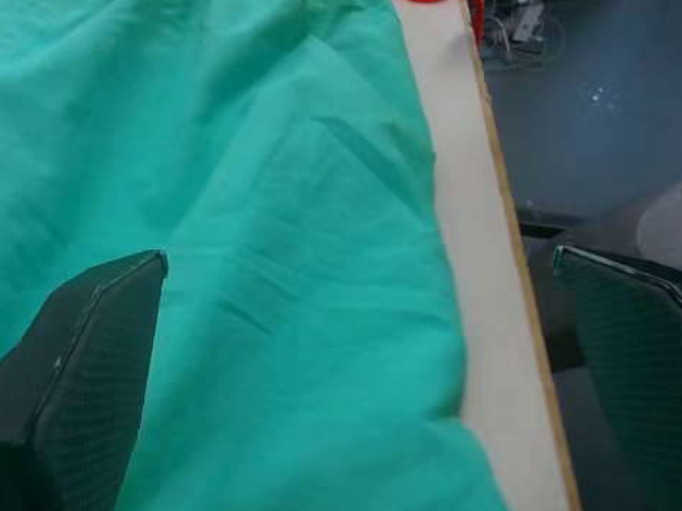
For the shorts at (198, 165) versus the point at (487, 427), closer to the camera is the point at (487, 427).
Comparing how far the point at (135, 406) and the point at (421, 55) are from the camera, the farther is the point at (421, 55).
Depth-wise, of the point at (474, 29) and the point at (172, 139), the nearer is the point at (172, 139).
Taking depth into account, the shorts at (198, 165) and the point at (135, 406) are 13 centimetres apart.
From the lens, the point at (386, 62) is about 24 centimetres away.
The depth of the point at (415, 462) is 15 centimetres.
